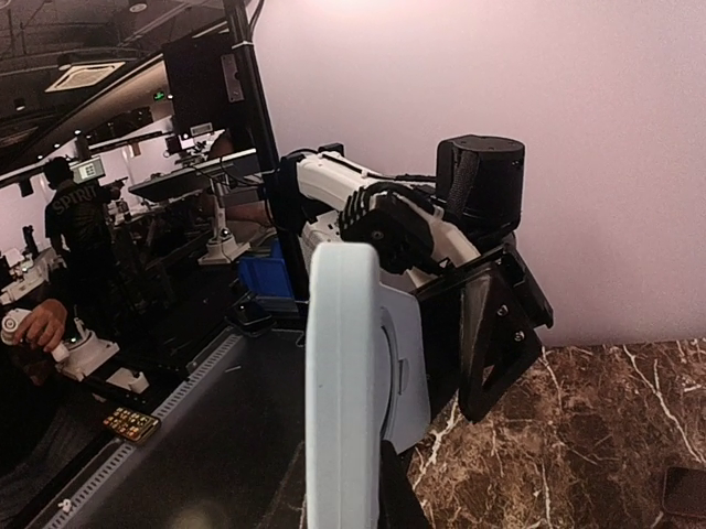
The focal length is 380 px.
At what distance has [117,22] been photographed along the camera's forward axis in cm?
306.8

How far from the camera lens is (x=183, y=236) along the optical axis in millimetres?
3735

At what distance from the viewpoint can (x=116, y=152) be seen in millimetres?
3250

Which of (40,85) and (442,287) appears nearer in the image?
(442,287)

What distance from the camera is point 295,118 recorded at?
65.4cm

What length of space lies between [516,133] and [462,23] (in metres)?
0.194

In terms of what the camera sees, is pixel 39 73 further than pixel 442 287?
Yes

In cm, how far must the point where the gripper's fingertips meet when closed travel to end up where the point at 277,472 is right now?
47.0

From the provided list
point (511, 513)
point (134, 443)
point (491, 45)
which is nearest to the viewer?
point (511, 513)

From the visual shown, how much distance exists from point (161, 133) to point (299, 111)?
3573 millimetres

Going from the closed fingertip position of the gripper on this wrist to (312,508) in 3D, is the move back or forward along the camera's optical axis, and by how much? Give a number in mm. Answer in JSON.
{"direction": "back", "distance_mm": 39}

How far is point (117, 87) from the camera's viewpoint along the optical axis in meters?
4.211

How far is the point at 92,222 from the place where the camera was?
7.782 ft

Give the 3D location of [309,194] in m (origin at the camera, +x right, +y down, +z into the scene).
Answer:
(-0.043, -0.093, 0.488)

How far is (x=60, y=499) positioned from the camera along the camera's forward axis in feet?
1.424

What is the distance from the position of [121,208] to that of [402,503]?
12.359ft

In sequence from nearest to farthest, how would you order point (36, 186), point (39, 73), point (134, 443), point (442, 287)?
1. point (442, 287)
2. point (134, 443)
3. point (36, 186)
4. point (39, 73)

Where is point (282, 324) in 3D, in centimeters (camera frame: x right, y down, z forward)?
(-14.0, 13.9, 87.6)

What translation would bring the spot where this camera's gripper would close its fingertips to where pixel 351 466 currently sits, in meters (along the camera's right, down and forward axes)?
(0.001, -0.019, -0.038)

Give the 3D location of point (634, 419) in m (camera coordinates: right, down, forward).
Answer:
(0.422, 0.222, 0.401)

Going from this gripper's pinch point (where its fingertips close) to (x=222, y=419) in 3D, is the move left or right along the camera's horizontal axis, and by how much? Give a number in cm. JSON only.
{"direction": "left", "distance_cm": 21.2}

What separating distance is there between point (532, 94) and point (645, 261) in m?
0.358

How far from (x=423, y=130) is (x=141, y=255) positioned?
338.8 cm

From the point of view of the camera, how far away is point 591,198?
52.6 cm

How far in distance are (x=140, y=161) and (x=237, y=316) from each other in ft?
10.954

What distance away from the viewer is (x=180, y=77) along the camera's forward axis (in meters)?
0.695

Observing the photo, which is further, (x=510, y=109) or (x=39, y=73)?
(x=39, y=73)
